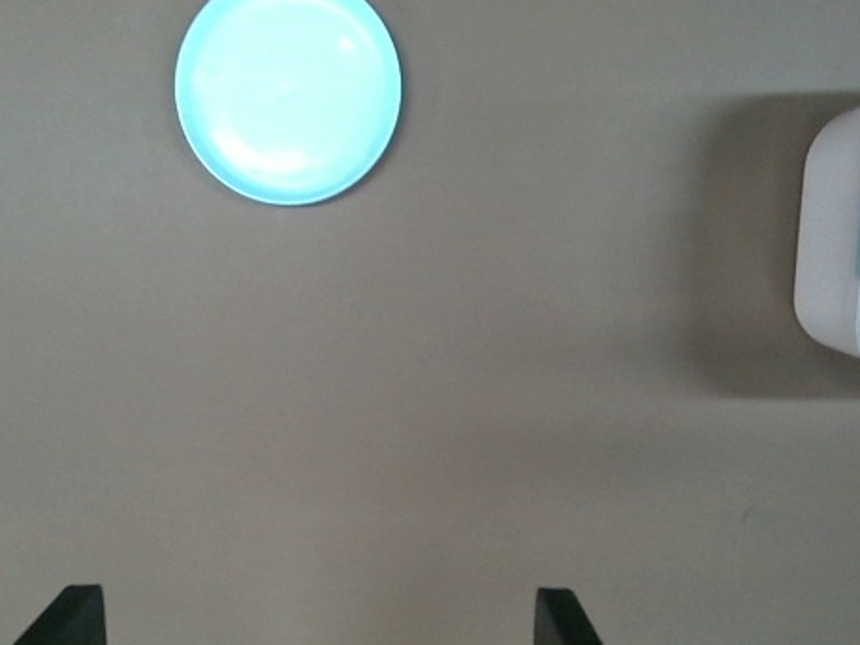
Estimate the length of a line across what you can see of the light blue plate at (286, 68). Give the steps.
Actual size ≈ 18.5 cm
Opposite edges: (175, 86), (399, 86)
Size in the image = 399 - 175 = 224 px
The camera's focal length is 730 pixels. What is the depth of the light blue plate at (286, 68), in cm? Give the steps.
Distance = focal length * actual size / size in the image = 730 * 18.5 / 224 = 60.3 cm
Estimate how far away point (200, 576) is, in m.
0.687
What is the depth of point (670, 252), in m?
0.625
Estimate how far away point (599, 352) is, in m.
0.641
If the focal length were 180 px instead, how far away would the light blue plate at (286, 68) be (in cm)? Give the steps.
Distance = focal length * actual size / size in the image = 180 * 18.5 / 224 = 14.9 cm
